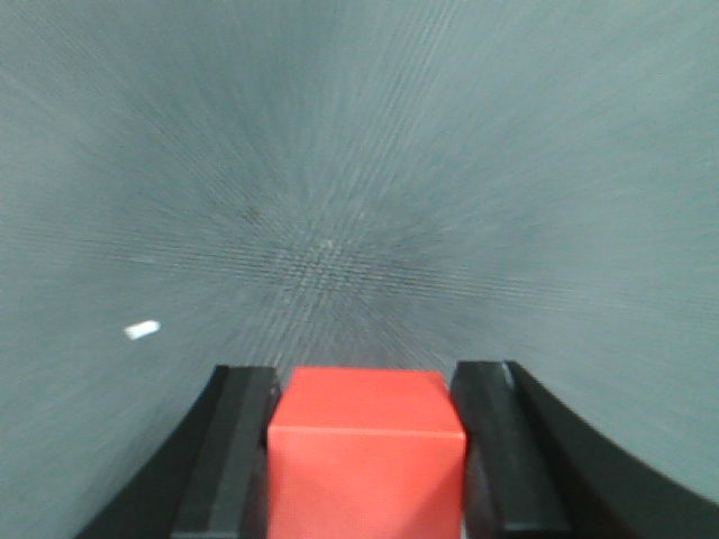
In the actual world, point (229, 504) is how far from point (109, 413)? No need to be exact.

~4 in

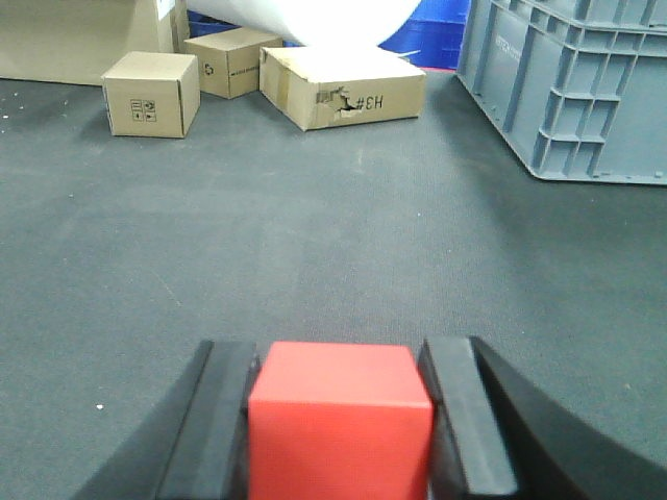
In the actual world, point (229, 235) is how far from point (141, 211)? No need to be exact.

~5 in

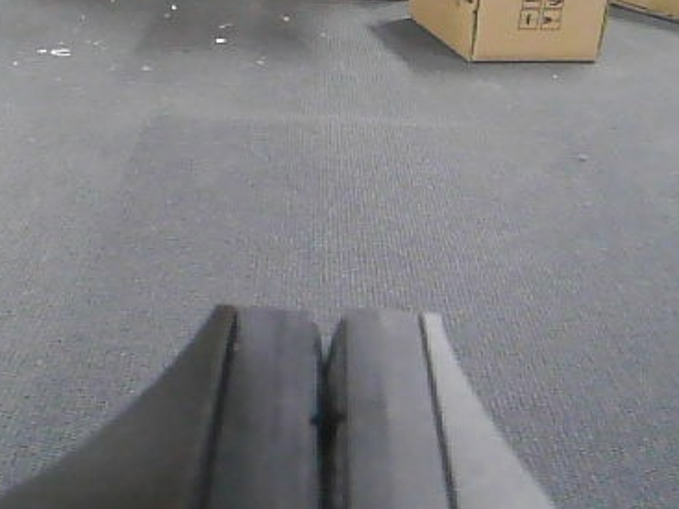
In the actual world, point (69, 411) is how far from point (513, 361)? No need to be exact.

~7 in

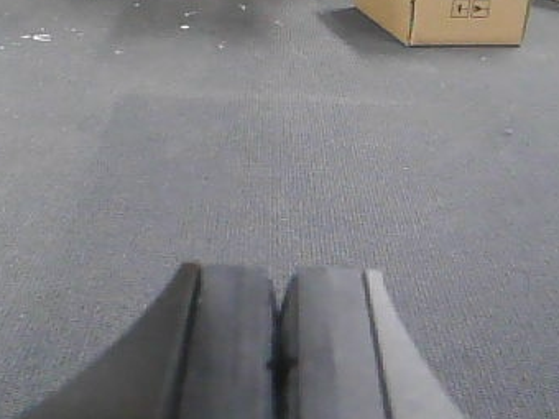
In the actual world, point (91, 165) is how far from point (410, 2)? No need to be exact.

~14 in

